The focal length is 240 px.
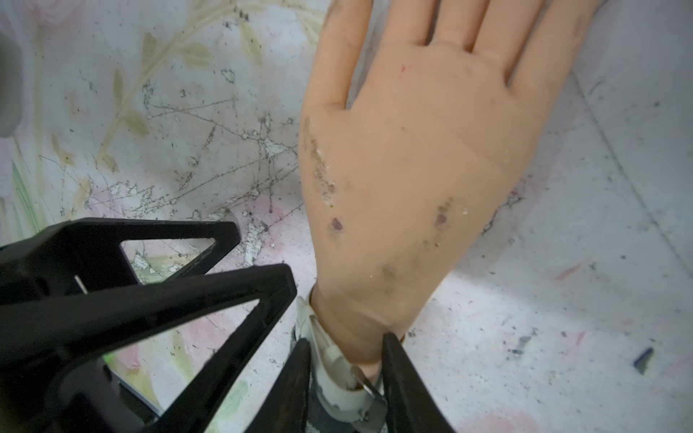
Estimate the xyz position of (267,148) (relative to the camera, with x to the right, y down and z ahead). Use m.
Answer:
(-0.047, -0.036, 0.150)

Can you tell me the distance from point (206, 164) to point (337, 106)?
0.388ft

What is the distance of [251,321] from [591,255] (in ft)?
0.470

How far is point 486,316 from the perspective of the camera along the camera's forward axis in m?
0.124

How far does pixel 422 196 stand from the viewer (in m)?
0.086

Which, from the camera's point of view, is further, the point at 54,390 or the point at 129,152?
the point at 129,152

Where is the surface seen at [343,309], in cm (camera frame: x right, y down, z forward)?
(0.0, 3.6, 9.6)

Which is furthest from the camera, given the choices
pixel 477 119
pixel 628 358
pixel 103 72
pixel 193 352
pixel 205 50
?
pixel 193 352

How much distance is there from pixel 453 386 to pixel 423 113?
14.0 cm

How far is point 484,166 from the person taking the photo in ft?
0.269

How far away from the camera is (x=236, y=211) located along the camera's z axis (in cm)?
16.8

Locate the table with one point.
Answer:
[562, 300]

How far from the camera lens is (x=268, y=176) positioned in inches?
6.04

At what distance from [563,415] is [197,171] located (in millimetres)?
252

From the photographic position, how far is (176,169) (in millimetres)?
181

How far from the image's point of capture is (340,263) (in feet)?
0.304

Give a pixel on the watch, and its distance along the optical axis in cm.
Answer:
(337, 389), 8.8 cm

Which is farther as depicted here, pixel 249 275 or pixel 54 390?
pixel 249 275

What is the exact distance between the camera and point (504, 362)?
0.126 metres
